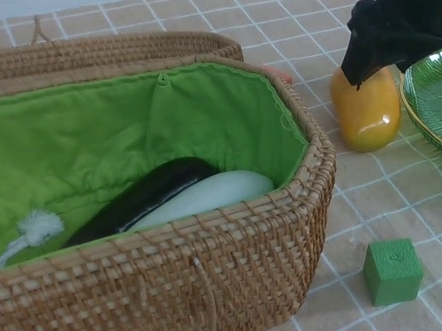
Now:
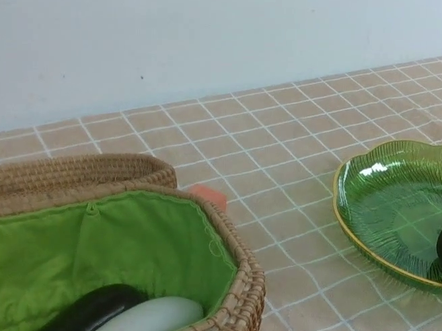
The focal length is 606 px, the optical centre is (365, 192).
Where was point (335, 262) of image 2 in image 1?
[400, 149]
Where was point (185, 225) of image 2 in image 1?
[255, 99]
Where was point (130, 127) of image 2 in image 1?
[194, 7]
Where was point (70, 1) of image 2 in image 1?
out of view
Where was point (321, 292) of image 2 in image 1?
[387, 178]
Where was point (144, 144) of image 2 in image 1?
[208, 25]
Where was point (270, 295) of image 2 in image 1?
[338, 175]
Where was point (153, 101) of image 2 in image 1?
out of view
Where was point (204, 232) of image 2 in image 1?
[275, 106]
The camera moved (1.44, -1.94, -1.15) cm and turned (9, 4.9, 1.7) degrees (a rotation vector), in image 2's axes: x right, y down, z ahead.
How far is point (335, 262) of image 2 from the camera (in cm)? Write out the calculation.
Same point in image 1: (400, 149)
Lens distortion: small
Without the rotation = (400, 149) rotated by (-9, -4.9, -1.7) degrees = (348, 244)
Shift in y = 244 - 262 = -18 px
Pixels from centre = 244 - 192 = 52 px
Depth = (focal length * move down - pixels from centre * move ahead) / shift = (606 * (-1.94) - 52 * (-1.15)) / (-18) = (-1175.64 - (-59.8)) / (-18) = -1115.84 / (-18) = 62.0 cm
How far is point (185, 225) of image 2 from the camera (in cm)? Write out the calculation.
Same point in image 1: (255, 99)
Lens distortion: small
Without the rotation = (255, 99) rotated by (-9, -4.9, -1.7) degrees = (201, 198)
Shift in y = 198 - 225 = -27 px
Pixels from centre = 198 - 192 = 6 px
Depth = (focal length * move down - pixels from centre * move ahead) / shift = (606 * (-1.94) - 6 * (-1.15)) / (-27) = (-1175.64 - (-6.9)) / (-27) = -1168.74 / (-27) = 43.3 cm
